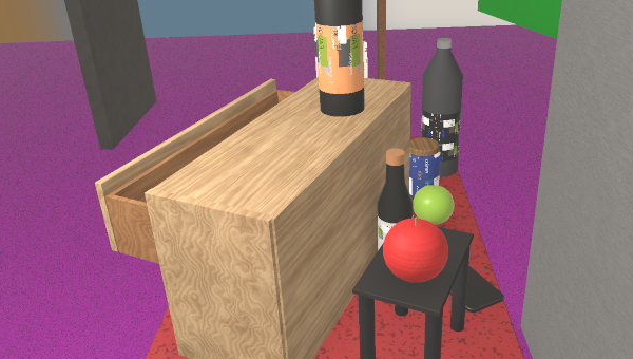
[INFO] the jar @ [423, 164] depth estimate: 118.0 cm
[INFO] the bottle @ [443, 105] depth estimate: 122.6 cm
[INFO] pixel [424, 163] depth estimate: 117.8 cm
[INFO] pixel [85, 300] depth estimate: 206.8 cm
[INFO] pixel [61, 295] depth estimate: 210.3 cm
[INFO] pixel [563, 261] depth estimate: 139.8 cm
